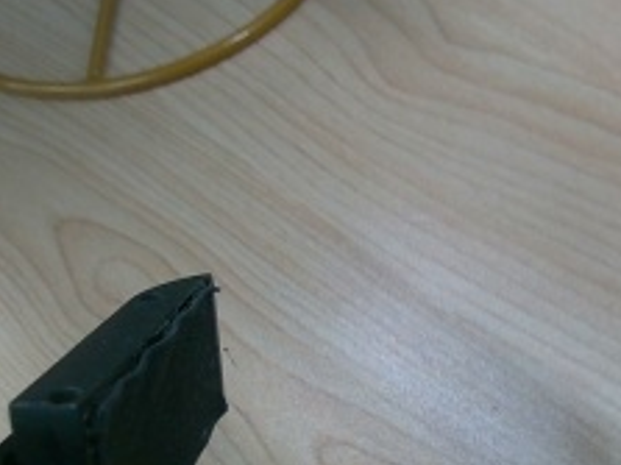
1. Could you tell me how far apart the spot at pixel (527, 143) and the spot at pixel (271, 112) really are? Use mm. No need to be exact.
76
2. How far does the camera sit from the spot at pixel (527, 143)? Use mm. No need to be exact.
168
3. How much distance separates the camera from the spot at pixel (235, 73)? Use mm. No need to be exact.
198
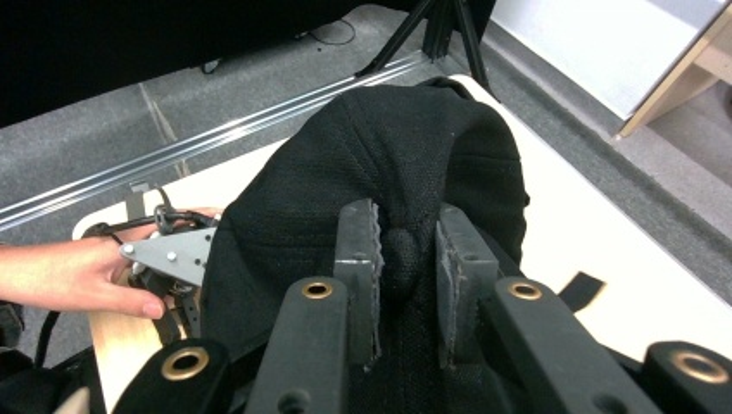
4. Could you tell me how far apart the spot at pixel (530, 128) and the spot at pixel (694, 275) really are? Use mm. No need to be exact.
677
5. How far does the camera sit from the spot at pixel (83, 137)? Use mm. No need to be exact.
1291
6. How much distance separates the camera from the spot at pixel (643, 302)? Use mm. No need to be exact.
415
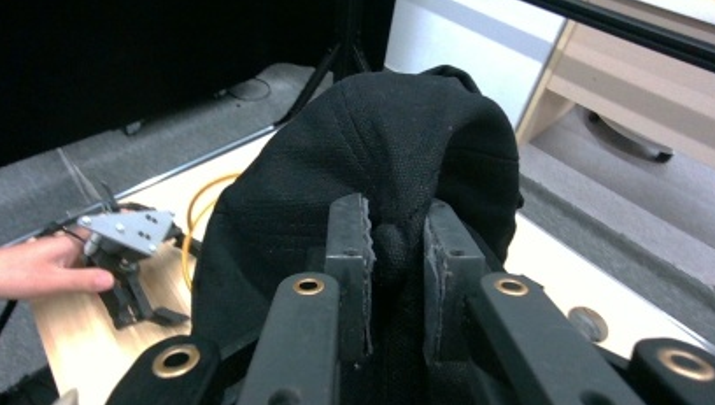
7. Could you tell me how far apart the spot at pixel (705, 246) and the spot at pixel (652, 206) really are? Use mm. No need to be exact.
209
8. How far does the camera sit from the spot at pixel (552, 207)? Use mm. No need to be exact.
1448
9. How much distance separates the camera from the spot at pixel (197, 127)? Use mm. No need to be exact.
1624
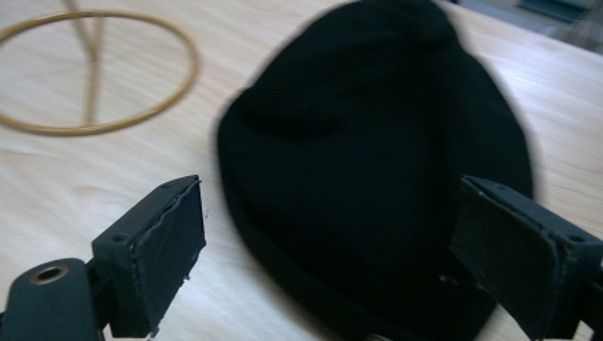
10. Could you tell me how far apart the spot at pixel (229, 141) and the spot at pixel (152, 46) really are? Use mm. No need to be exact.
168
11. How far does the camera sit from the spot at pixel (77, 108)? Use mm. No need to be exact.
216
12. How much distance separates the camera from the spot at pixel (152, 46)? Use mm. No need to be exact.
273
